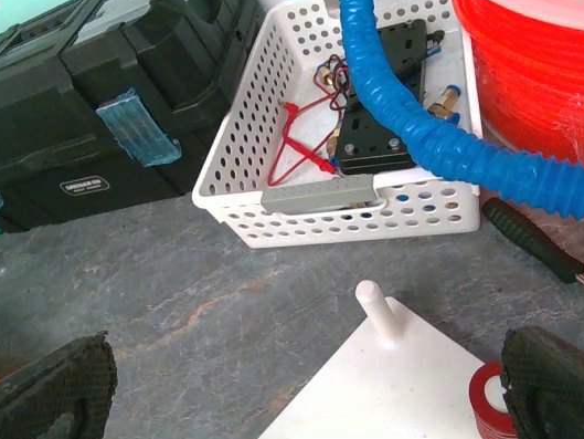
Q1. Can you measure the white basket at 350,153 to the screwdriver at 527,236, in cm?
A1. Approximately 15 cm.

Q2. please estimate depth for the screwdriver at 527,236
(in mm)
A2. Close to 273 mm.

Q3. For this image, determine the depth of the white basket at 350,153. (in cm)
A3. About 36 cm.

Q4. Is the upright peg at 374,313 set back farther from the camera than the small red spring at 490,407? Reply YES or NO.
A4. YES.

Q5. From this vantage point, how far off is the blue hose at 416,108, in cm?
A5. The blue hose at 416,108 sits about 25 cm away.

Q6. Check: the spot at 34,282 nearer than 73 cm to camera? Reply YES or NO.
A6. YES.

